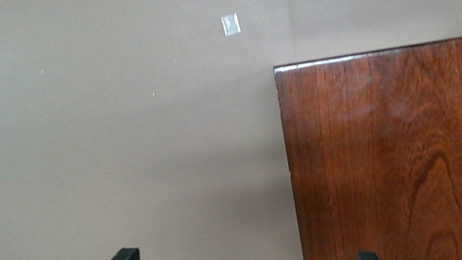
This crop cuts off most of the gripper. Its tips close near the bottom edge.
In the approach direction, what's the distance between the fingertips and the box at (411,192)?
=> 22.0 cm
Exercise: find the lateral displacement from the fingertips to the box at (411,192).
=> right: 15.7 cm
